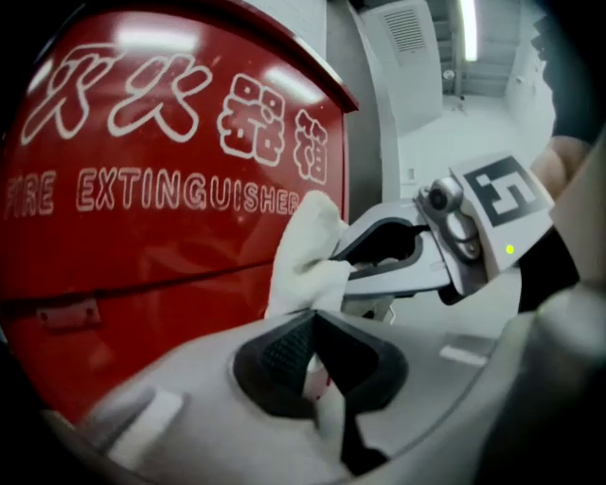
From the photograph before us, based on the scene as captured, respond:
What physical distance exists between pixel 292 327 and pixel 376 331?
0.150 ft

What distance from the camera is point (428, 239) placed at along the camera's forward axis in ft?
0.33

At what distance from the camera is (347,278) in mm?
117

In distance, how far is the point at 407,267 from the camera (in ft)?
0.33

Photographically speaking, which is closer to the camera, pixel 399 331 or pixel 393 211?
pixel 399 331

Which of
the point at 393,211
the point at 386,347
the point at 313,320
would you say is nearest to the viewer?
the point at 386,347

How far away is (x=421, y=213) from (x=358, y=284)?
0.09 meters

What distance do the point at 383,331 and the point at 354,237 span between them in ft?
0.30

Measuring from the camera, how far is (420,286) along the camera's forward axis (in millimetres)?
89

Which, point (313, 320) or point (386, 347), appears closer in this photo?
point (386, 347)

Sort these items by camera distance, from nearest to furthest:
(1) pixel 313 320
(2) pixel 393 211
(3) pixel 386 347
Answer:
(3) pixel 386 347
(1) pixel 313 320
(2) pixel 393 211

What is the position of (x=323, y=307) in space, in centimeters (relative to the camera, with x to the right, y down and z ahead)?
(1.2, 5.1, 10.2)

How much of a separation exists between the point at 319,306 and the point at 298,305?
1.7 cm

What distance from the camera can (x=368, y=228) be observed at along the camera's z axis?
0.14 m

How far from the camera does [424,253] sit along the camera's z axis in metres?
0.10

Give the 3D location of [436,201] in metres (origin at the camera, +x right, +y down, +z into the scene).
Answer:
(0.104, -0.031, 0.090)

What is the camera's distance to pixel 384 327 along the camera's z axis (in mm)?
66

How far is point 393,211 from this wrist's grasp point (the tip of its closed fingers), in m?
0.11

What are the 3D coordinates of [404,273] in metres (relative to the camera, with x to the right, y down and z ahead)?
(0.078, 0.027, 0.099)

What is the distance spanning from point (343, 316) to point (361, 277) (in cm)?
3.7

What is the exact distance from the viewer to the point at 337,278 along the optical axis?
0.11 m

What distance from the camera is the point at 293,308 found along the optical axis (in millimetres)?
92

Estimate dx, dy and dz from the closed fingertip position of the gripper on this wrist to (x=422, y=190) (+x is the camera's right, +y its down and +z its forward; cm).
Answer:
(9.9, -9.9, -0.3)

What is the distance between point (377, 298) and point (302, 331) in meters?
0.07
